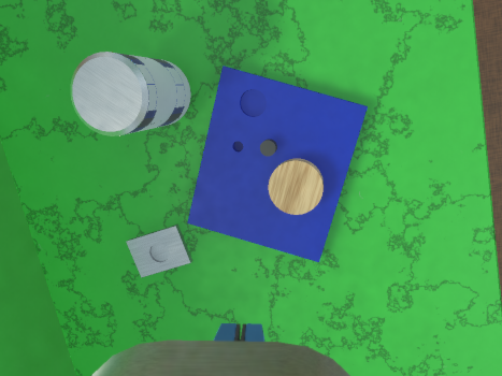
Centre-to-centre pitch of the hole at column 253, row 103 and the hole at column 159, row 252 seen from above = 19.6 cm
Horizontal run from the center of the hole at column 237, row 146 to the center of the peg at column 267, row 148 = 3.2 cm
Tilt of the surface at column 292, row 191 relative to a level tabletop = 0°
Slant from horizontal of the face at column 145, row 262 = 1°
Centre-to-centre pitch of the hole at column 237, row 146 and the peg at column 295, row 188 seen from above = 7.1 cm
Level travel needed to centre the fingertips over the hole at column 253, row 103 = 8.5 cm
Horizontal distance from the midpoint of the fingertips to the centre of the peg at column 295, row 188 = 2.0 cm
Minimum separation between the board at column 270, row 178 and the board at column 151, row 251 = 1.6 cm
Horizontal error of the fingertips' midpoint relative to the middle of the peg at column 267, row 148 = 4.5 cm
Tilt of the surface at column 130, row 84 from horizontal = 0°
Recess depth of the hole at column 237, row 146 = 0.9 cm
